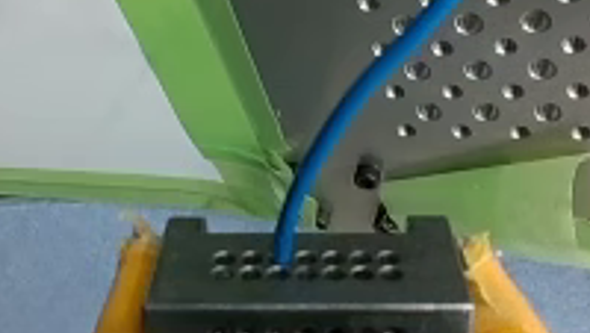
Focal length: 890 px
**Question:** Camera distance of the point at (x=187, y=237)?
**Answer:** ~0.139 meters.

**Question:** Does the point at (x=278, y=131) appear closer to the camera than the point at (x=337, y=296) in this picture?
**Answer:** Nope.

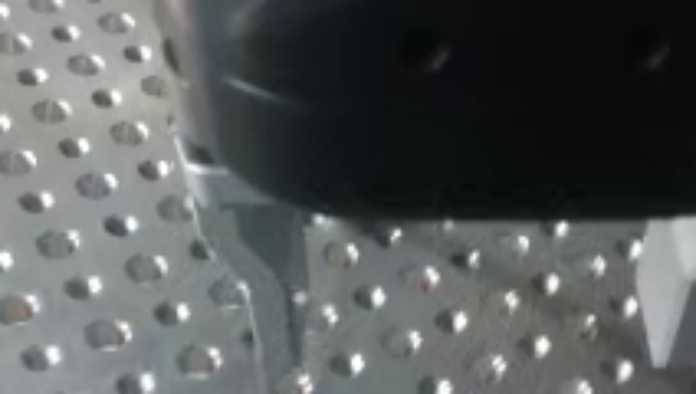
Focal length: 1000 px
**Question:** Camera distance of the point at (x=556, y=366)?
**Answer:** ~0.223 meters.

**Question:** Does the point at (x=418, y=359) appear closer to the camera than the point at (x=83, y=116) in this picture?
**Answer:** Yep.

